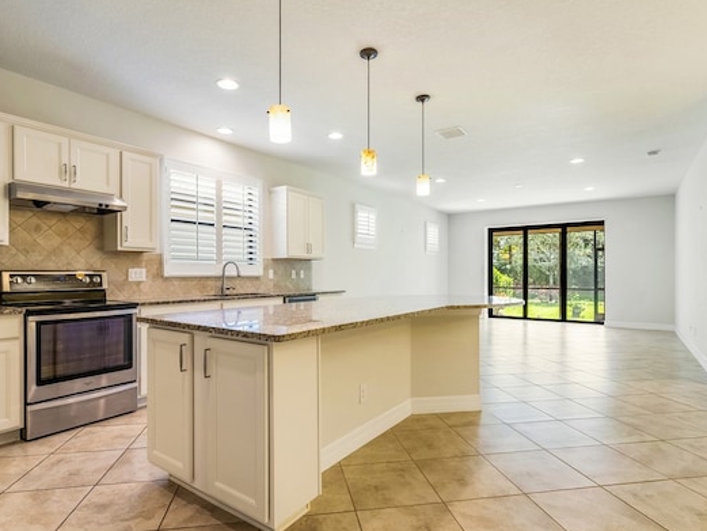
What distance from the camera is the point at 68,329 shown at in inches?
114

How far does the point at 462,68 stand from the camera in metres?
3.07

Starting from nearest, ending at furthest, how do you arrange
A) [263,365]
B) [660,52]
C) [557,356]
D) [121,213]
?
[263,365] < [660,52] < [121,213] < [557,356]

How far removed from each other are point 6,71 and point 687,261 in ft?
27.5

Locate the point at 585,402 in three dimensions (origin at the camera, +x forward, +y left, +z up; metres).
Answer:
(3.61, -2.01, -1.19)

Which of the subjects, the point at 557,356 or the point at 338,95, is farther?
the point at 557,356

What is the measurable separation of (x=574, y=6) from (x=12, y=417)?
4307 millimetres

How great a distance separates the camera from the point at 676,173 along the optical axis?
636cm

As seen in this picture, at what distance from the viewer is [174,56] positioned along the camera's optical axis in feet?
9.37

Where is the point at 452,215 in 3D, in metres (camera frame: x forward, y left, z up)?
(10.45, -2.47, 1.25)

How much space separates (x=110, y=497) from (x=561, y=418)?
3066mm

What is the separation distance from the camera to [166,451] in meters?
2.12

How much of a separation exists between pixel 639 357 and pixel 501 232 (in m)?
4.91

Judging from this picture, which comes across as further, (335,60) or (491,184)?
(491,184)

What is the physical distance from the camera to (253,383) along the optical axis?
1.73 meters

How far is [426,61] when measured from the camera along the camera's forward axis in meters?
2.96

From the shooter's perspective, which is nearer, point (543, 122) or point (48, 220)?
point (48, 220)

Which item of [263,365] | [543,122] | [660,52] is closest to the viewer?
[263,365]

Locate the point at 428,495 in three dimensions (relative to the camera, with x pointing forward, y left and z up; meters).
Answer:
(2.10, -0.38, -1.17)

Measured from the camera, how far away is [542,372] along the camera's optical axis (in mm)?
4697

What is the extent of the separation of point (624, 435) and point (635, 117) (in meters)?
2.98

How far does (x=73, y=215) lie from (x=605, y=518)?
416 cm

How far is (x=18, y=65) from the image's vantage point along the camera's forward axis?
2993 millimetres
